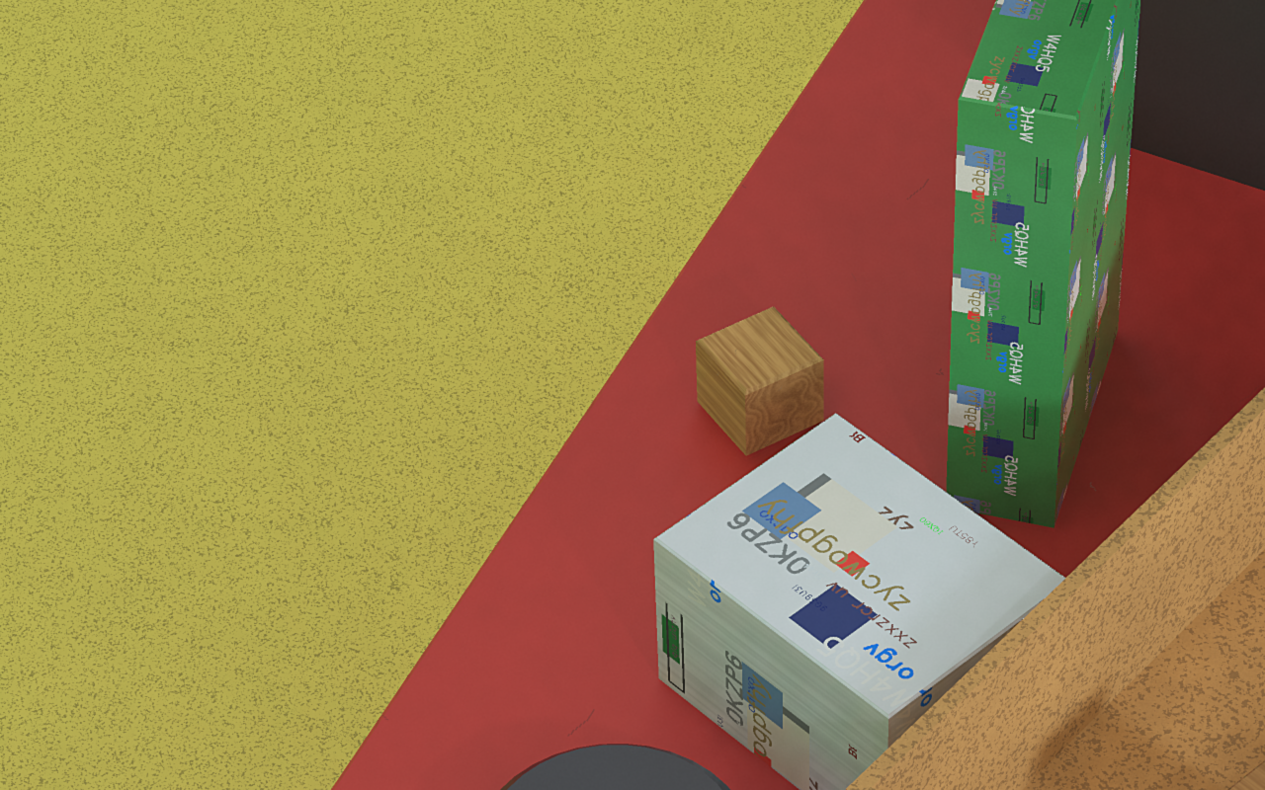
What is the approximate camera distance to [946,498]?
4.375 ft

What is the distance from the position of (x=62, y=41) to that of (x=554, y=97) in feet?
1.00

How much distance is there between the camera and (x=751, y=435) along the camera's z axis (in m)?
1.44

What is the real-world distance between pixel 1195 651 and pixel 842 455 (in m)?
0.13

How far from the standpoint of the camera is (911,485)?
1338mm

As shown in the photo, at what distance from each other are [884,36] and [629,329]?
0.80 metres

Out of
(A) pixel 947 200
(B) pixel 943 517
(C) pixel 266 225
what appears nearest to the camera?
(B) pixel 943 517

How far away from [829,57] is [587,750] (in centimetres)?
37.7

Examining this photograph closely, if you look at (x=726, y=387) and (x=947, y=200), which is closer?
(x=726, y=387)

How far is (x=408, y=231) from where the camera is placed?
245.3 cm

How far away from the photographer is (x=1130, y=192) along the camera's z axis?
1531 mm

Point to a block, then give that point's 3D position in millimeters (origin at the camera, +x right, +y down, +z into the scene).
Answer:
[760,380], at (43, -5, 1424)

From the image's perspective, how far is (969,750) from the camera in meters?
1.28

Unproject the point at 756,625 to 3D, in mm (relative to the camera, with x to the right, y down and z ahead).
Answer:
(38, 70, 1304)

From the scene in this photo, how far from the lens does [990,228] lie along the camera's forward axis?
1329mm

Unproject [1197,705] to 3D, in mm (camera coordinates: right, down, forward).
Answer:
(178, 98, 1354)

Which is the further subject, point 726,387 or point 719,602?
point 726,387

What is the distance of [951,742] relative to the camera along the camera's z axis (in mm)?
1271
